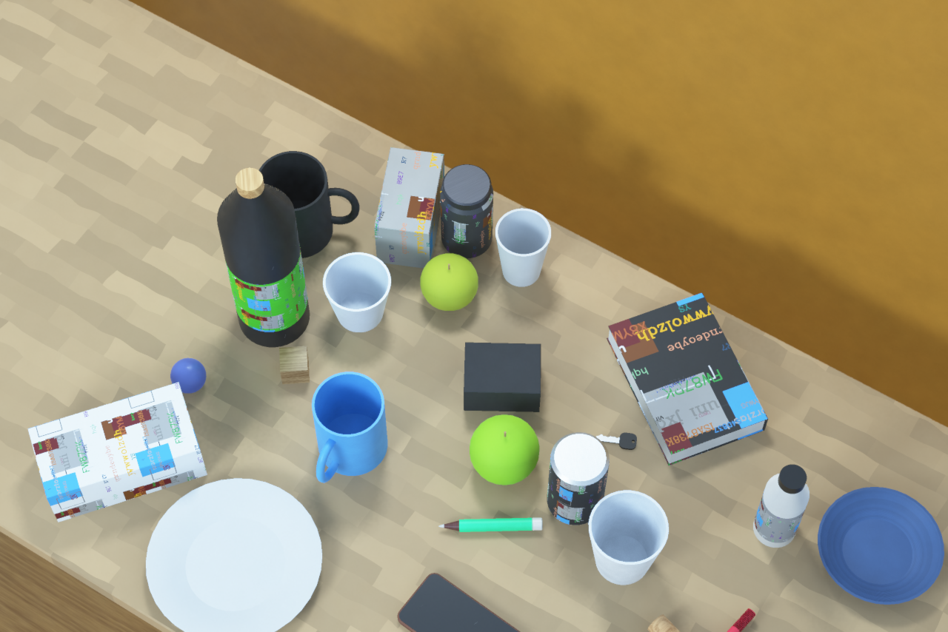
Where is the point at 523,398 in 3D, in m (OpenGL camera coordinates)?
(0.059, -0.098, -2.280)

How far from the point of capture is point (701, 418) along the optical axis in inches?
89.49

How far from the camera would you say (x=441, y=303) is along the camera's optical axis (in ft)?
7.670

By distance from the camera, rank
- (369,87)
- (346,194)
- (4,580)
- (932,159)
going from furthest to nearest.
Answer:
(4,580) → (369,87) → (346,194) → (932,159)

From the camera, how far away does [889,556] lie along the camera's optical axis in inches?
87.42

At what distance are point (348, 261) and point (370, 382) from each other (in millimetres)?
191

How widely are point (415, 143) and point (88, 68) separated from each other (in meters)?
0.508

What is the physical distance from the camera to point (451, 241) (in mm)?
2384

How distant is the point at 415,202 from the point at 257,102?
0.309m

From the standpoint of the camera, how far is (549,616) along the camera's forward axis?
7.182ft

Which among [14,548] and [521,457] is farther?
[14,548]

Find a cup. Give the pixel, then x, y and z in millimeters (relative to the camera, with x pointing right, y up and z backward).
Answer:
(522, 245), at (60, 88, -2397)

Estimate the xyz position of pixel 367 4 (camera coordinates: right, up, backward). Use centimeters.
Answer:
(-14.3, 41.9, -259.0)

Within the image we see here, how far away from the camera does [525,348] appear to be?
90.38 inches

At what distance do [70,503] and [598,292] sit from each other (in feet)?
2.257

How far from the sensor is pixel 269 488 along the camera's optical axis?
224.4 centimetres

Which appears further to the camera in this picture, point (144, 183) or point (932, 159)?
point (144, 183)

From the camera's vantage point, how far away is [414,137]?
2.807m

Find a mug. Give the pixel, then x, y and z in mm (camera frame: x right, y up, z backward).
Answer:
(349, 414), at (-149, -118, -2306)
